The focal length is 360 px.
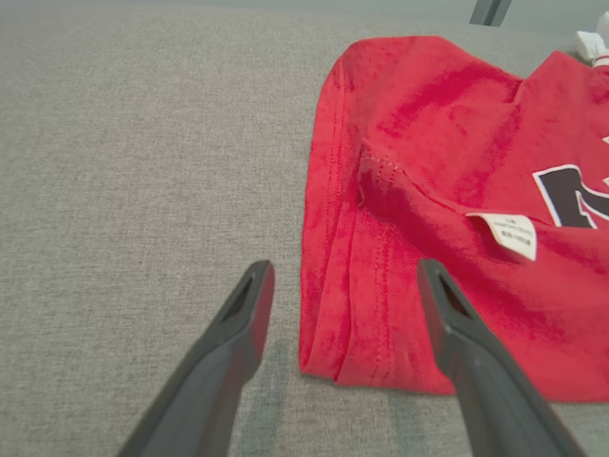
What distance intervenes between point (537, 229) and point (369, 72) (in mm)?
139

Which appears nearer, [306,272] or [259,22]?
[306,272]

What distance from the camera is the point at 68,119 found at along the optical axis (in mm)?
230

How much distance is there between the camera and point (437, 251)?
14.8 centimetres

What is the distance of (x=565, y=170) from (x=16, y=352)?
278mm

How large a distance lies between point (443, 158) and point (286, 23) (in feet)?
0.691

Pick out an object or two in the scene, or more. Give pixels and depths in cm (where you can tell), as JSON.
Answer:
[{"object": "garment", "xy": [545, 221]}, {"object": "small white label", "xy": [508, 232], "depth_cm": 13.7}]

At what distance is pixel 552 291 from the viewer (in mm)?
138

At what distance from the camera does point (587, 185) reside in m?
0.189

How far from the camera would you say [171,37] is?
297 mm

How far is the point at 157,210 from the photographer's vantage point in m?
0.187

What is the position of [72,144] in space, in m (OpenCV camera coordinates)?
(-0.127, -0.046, 0.216)

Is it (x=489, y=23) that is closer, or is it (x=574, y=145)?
(x=574, y=145)

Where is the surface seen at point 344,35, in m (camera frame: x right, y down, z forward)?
(0.034, -0.162, 0.305)

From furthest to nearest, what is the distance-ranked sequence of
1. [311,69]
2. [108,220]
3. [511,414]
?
[311,69] → [108,220] → [511,414]

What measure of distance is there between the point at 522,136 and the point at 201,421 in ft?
0.736

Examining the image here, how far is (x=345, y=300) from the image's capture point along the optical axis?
0.145 metres

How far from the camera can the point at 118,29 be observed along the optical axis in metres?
0.304
